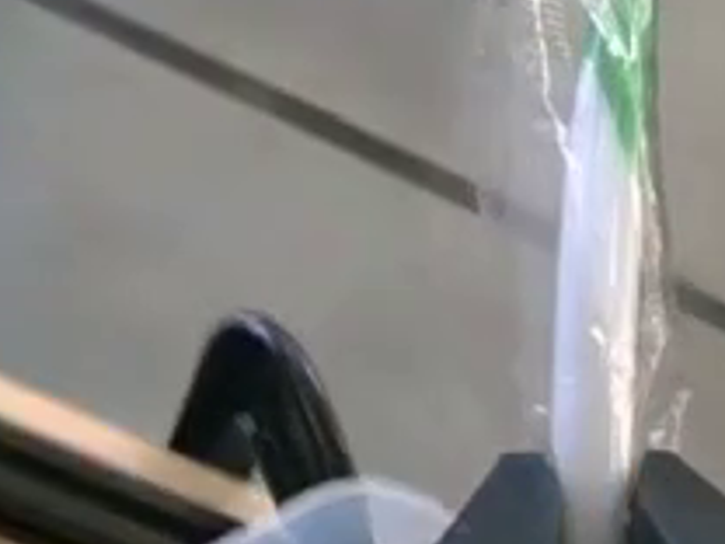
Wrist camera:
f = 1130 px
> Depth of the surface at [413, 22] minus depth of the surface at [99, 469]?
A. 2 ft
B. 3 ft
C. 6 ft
C
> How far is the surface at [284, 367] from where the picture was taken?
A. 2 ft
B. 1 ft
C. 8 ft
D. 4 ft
B
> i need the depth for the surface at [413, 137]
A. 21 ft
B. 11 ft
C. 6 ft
C
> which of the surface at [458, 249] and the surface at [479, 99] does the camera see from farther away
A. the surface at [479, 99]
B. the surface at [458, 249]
A
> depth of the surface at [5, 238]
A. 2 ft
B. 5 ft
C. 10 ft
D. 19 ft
B
